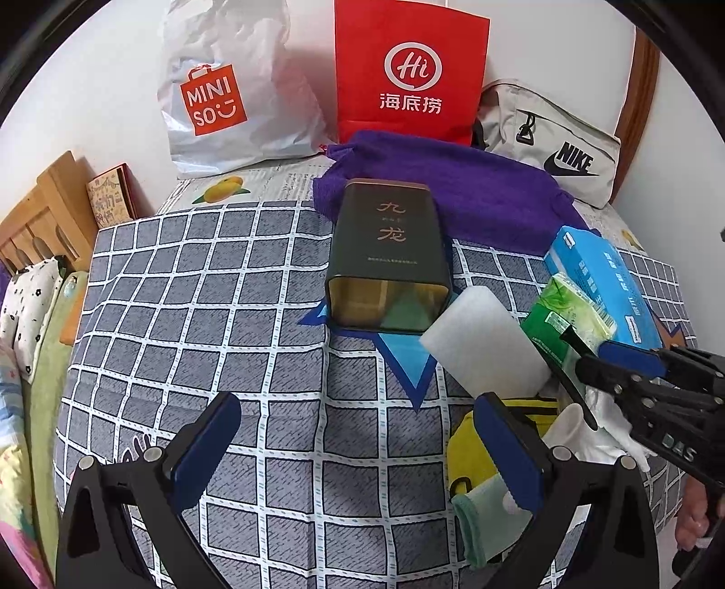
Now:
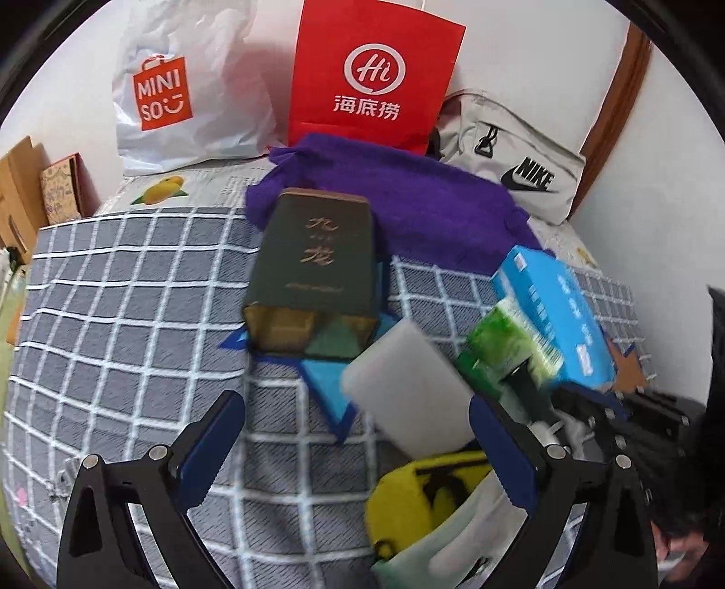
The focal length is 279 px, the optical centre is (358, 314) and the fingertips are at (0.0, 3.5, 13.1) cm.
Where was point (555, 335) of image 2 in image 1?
[605, 305]
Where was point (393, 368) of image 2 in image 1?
[467, 329]
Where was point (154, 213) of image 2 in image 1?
[220, 208]
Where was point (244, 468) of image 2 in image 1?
[325, 433]
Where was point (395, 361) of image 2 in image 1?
[469, 322]
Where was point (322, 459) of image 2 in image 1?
[399, 423]
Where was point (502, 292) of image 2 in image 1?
[554, 270]
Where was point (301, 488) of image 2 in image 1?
[379, 451]
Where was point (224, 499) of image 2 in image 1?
[304, 463]
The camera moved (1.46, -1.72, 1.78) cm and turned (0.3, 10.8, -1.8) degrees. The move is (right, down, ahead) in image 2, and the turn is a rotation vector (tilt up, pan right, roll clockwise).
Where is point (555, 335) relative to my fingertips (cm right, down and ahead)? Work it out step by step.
Match in image 1: (605, 305)
Lens distortion: too large to triangulate
Depth ≈ 18.8 cm
Right of the camera ≈ 16.3 cm
Down from the camera ≈ 1.7 cm
Offset = (right, down, depth) − fingertips = (16.3, 1.7, 18.8) − (0.0, 3.5, 13.1) = (16.3, -1.8, 5.7) cm
Between the fingers? no
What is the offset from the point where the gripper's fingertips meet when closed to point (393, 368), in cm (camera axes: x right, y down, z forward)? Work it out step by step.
Match in image 1: (467, 329)
Lens distortion: small
Corrected for the turn = (467, 329) rotated by (-0.3, -10.8, 1.8) degrees = (409, 332)
Shift in y = 332 − 368 = -36 px
Pixels from centre = 332 − 314 = 18 px
Depth = (focal length × move down − pixels from centre × move ahead) ÷ shift = (279 × (-1.72) − 18 × 1.78) ÷ (-36) = (-479.88 − 32.04) ÷ (-36) = -511.92 ÷ (-36) = 14.2 cm
Right of the camera = (x − centre x) × depth ÷ focal length = (393 − 358) × 14.2 ÷ 279 = 1.8 cm
Down from the camera = (y − centre y) × depth ÷ focal length = (368 − 314) × 14.2 ÷ 279 = 2.7 cm
Offset = (right, down, depth) − fingertips = (1.8, 2.7, 14.2) − (0.0, 3.5, 13.1) = (1.8, -0.8, 1.1) cm
Between the fingers? maybe
